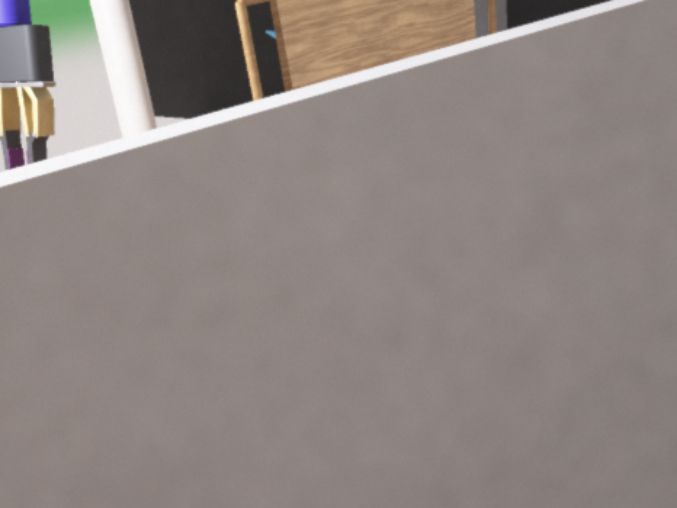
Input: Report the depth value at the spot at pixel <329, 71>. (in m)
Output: Its depth is about 0.76m.
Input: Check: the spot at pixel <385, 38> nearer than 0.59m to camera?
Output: no
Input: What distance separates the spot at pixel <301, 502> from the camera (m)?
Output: 0.34m, roughly.
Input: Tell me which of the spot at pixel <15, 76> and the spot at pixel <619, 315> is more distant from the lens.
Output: Looks like the spot at pixel <15, 76>.
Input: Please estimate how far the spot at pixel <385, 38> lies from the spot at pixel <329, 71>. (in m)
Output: My estimate is 0.09m.
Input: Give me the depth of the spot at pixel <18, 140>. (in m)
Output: The camera is 0.80m from the spot at pixel <18, 140>.
